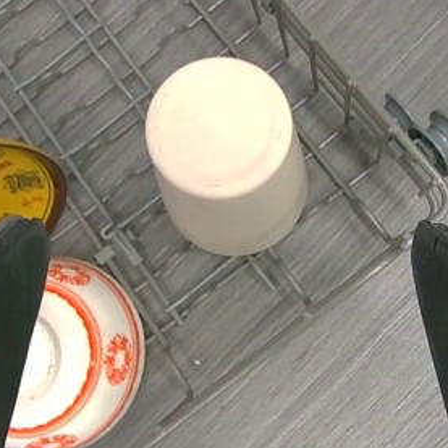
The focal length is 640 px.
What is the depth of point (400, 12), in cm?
39.9
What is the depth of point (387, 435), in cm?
35.3
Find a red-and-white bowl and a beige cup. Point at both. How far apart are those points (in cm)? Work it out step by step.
Red-and-white bowl: pixel (84, 363), depth ≈ 33.3 cm
Beige cup: pixel (225, 151), depth ≈ 25.5 cm
Gap in the image plane ≈ 13.5 cm
Depth gap = 33.3 − 25.5 = 7.8 cm
Total distance = √(gap in the image plane² + depth gap²) = √(13.5² + 7.8²) = 15.6 cm
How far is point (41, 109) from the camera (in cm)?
41.8
